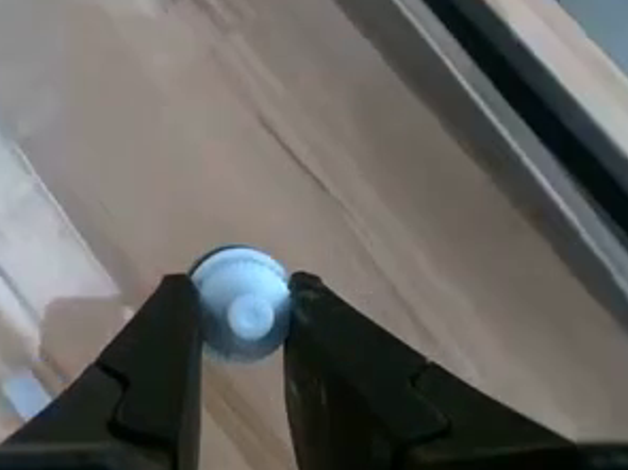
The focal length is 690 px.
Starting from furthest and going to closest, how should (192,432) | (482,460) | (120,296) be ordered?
(120,296) > (192,432) > (482,460)

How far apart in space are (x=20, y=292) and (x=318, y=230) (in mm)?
80

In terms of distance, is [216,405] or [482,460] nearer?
[482,460]

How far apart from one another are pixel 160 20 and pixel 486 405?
0.14 meters

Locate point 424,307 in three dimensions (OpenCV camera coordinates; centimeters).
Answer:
(2.7, 1.8, 18.5)

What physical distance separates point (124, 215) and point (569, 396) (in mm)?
120

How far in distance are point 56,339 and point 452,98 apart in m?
0.12

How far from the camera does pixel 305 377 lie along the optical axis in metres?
0.09

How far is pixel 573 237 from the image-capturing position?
0.624 feet

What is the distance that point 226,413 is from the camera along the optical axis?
0.581 ft

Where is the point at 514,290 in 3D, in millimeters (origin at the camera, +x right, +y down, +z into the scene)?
(49, 13, 188)

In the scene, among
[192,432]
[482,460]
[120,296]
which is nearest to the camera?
[482,460]

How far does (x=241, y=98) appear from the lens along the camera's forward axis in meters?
0.18

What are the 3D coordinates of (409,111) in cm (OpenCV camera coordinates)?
(2.4, -3.3, 18.7)

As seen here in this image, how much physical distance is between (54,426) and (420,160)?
0.464 ft

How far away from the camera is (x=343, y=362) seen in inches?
3.06

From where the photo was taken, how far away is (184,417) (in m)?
0.07

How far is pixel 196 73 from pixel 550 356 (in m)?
0.12

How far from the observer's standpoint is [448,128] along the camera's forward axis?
18.8 centimetres

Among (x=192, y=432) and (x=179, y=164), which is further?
(x=179, y=164)

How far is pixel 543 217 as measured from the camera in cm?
19.0

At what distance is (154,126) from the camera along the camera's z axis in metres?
0.18

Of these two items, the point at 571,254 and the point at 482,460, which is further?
the point at 571,254
